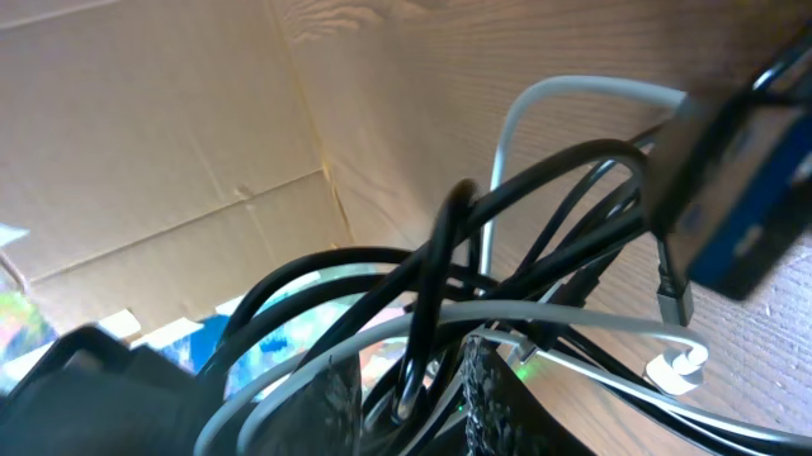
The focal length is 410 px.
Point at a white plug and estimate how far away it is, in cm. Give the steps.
Position in the image: (673, 373)
Edge pixels: (660, 356), (692, 388)
Apparent size = sqrt((692 - 660)^2 + (388 - 356)^2) = 45 px
Actual size ≈ 1.9 cm
Distance = focal length * actual size / apparent size = 410 * 1.9 / 45 = 17.3 cm
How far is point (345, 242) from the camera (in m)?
0.929
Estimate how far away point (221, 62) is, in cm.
70.6
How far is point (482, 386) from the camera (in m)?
0.072
